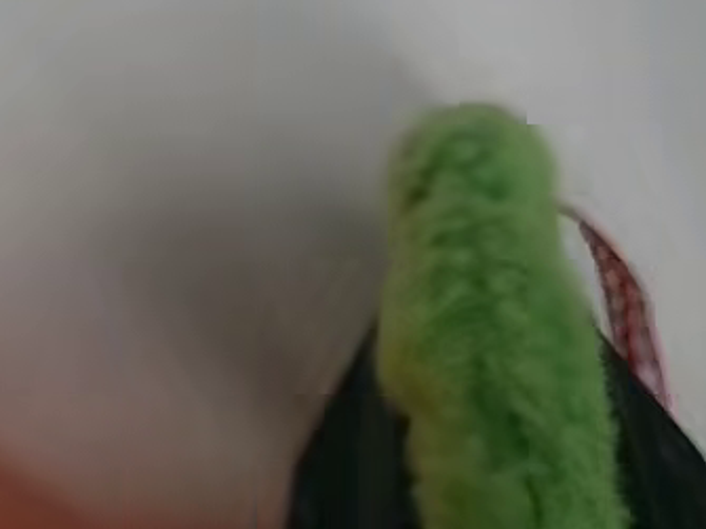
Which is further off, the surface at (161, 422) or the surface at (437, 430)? The surface at (161, 422)
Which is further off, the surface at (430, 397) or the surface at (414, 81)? The surface at (414, 81)
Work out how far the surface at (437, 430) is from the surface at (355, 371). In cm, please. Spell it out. One centimetre
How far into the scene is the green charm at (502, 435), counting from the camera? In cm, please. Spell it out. Six centimetres
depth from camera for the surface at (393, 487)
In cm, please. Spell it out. Six centimetres
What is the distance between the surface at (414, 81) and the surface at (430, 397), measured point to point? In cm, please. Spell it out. Nine centimetres
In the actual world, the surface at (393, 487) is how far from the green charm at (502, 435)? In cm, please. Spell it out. One centimetre
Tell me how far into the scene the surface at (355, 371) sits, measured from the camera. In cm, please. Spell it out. Seven centimetres
